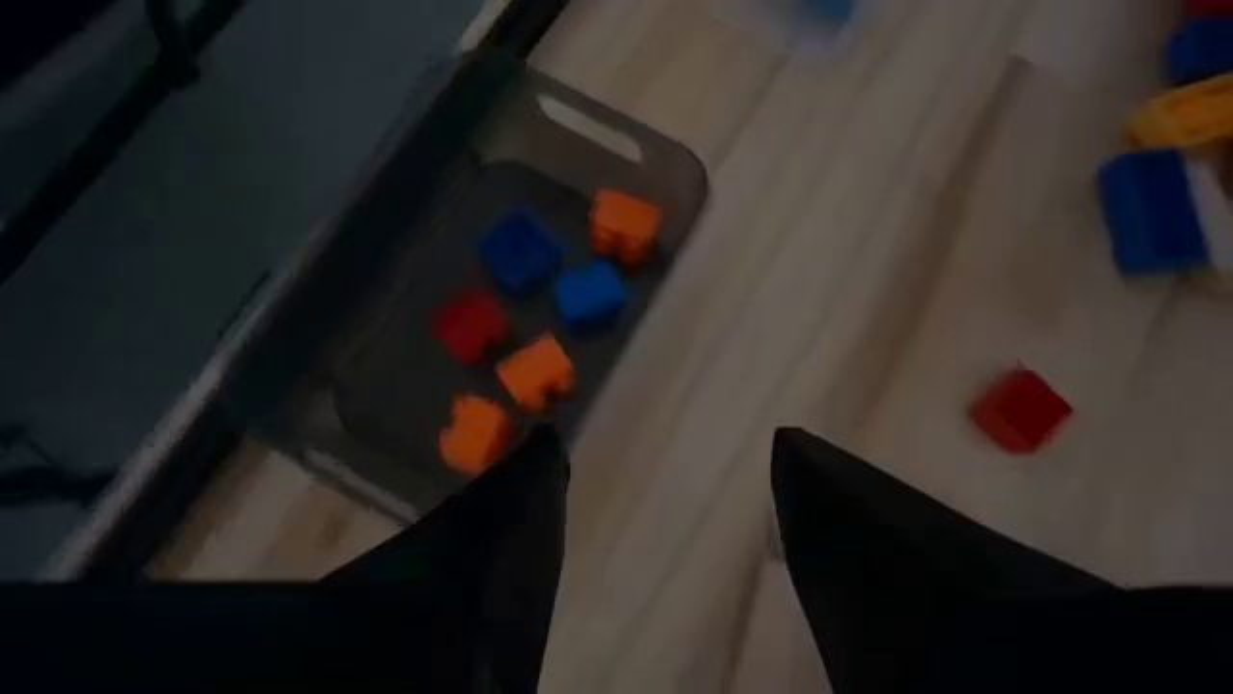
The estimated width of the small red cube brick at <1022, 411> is 3.7 centimetres.
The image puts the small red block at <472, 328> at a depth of 29.9 centimetres.
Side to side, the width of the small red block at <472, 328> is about 3.0 centimetres.
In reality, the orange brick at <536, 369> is 3.1 centimetres wide.
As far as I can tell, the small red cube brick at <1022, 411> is 30.9 centimetres from the camera.
